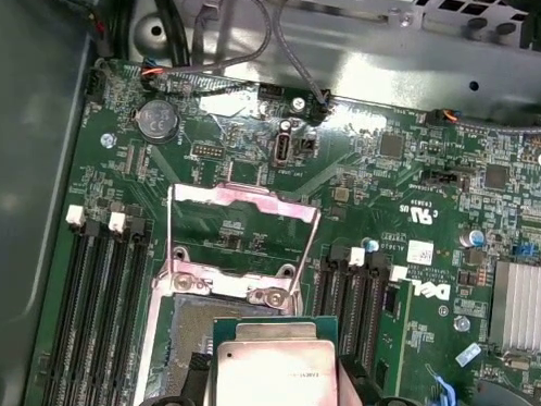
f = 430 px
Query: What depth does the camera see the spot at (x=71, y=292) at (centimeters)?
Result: 20.9 centimeters.
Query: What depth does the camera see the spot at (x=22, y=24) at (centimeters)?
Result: 15.5 centimeters.
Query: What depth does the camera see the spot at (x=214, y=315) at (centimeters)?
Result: 21.3 centimeters.
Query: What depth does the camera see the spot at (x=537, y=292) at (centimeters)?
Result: 22.0 centimeters.
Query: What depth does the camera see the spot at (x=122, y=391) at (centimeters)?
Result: 21.0 centimeters.
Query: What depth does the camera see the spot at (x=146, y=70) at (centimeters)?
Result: 20.3 centimeters.
